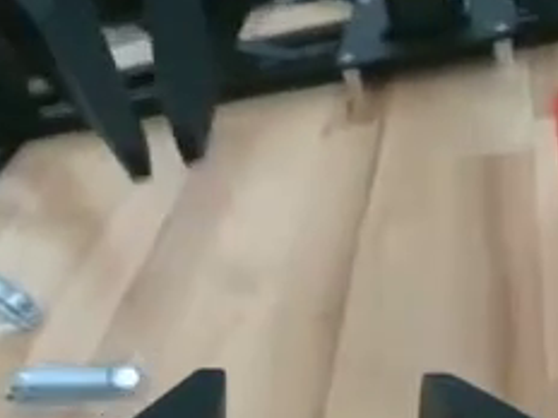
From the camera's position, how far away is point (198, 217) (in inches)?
19.65

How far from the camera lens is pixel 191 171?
0.554 metres

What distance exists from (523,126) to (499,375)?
19.8cm

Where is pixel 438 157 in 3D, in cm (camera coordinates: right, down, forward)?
(9.5, -3.0, 47.2)

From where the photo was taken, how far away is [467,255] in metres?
0.390

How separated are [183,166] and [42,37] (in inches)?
15.77

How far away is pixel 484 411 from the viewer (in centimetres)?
8.9

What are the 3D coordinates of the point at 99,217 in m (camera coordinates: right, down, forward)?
(-0.124, 0.006, 0.538)

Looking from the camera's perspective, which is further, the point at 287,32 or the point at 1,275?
the point at 287,32

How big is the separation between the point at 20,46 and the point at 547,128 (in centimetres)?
34.7

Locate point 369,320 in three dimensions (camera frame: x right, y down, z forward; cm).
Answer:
(4.3, 5.4, 37.3)

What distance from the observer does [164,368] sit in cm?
38.9

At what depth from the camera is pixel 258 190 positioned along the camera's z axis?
1.655ft

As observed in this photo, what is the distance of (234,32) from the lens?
20.0cm

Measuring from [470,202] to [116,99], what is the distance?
308mm

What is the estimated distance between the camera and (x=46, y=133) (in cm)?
68.8

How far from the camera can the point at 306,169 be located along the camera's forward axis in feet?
1.671

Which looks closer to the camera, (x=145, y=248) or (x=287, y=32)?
(x=145, y=248)

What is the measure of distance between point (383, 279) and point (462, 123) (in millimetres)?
148

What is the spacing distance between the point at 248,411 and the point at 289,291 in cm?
8.2
